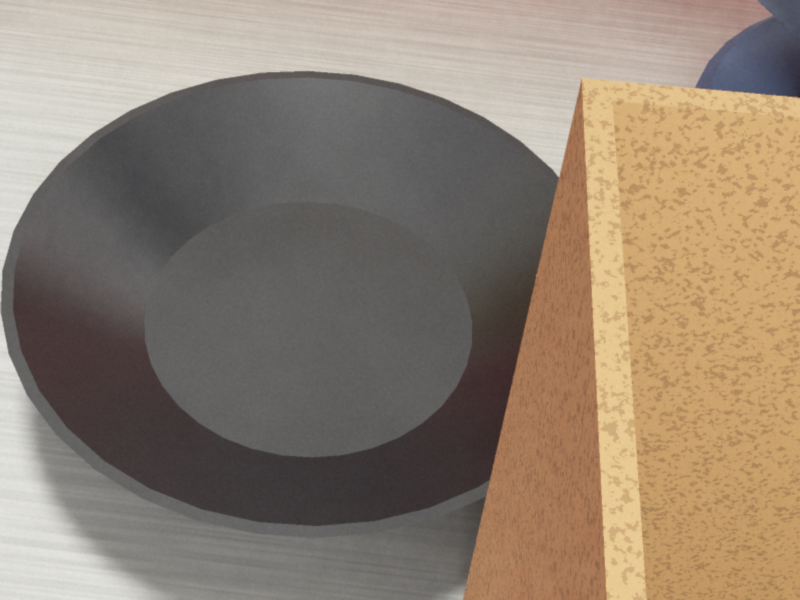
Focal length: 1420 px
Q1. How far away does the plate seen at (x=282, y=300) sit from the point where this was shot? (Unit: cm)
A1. About 38.1 cm.

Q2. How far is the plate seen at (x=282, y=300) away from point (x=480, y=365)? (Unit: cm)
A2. Around 5.6 cm.

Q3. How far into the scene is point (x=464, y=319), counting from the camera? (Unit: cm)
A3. I'd say 38.2 cm.

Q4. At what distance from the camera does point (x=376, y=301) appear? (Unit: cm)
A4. It's about 38.3 cm away.

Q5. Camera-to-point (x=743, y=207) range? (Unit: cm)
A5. Approximately 20.7 cm.

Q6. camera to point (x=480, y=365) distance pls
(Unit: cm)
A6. It's 37.0 cm away.

